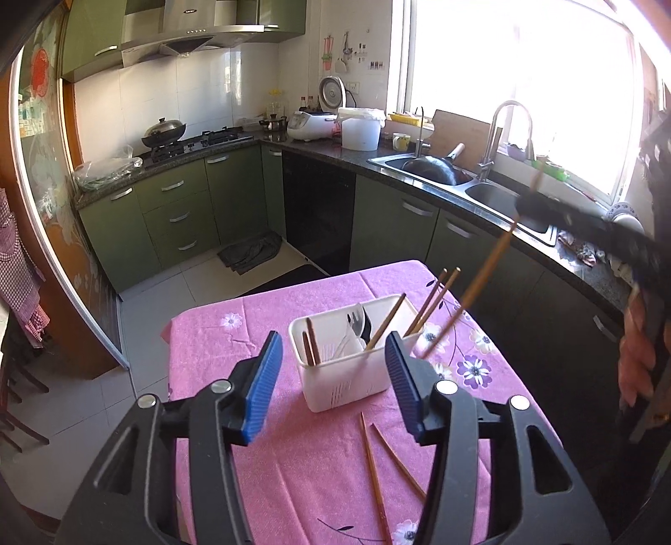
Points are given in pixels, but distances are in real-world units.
1. How far is point column 500, row 229 to point column 207, row 112?
About 209.0 centimetres apart.
2. How far is point column 281, row 390 to point column 461, row 299?
About 75.2 centimetres apart.
3. How far is point column 136, row 349 to point column 305, row 476?
About 139.5 centimetres apart.
4. From where this photo was taken, how far away is point column 461, row 299?
It's about 86.4 centimetres away.
5. Looking at this photo, what's the depth of point column 247, row 194?
That's 167.8 centimetres.
6. Is point column 500, row 229 nearer than 100 centimetres to the camera or not? Reply YES or NO.
YES
7. At what distance from the camera does point column 136, row 349 appear?
Depth: 111.9 centimetres.
8. Is point column 305, row 476 farther from the camera than point column 281, row 390? Reply YES or NO.
NO
